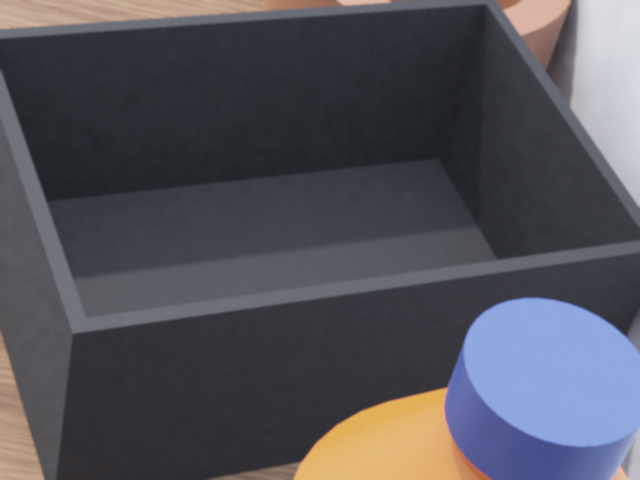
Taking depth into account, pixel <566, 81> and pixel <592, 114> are 37mm apart.
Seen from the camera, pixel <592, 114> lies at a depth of 500mm.
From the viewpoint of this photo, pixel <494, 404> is 236mm away.
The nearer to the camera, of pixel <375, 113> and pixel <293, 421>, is pixel <293, 421>.
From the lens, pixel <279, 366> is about 391mm away.
